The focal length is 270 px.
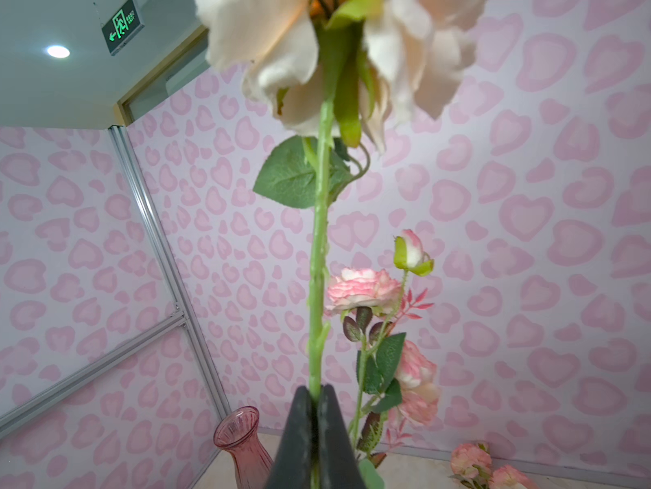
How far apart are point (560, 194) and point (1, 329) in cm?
105.5

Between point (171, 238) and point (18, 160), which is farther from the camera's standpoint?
point (171, 238)

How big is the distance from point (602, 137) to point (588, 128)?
0.022 metres

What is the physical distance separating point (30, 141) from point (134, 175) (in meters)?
0.219

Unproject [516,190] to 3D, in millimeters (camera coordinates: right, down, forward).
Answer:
(319, -84, 476)

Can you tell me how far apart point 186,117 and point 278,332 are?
59.1 centimetres

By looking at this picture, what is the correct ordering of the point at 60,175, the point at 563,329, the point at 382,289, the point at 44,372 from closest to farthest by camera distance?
the point at 382,289 < the point at 563,329 < the point at 44,372 < the point at 60,175

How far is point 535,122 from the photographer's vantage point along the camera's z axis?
0.445m

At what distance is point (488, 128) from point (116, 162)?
0.927 m

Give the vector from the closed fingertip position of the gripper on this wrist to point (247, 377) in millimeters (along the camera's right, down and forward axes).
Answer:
(-240, 338, 750)

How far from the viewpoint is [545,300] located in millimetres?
495

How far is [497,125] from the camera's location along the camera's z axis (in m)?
0.466

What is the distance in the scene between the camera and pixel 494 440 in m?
0.587

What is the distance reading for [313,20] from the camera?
0.217 feet

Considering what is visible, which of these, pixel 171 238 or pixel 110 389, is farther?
pixel 171 238

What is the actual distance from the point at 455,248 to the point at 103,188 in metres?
0.892

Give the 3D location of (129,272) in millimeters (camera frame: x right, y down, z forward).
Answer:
(-556, 73, 745)

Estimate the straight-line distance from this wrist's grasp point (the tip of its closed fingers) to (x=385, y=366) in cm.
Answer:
14.6

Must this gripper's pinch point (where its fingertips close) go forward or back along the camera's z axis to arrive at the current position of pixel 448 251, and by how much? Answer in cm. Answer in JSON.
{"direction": "forward", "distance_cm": 44.6}

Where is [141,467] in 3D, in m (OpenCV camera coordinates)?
(-0.482, 0.546, 0.687)

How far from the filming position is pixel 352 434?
0.238 metres

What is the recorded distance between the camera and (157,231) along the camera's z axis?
2.648ft

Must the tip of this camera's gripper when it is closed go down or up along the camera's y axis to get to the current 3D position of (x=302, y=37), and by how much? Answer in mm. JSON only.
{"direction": "up", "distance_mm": 95}

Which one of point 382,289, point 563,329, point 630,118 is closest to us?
point 382,289

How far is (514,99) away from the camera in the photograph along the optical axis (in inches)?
17.68

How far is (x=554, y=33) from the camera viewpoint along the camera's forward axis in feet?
1.358
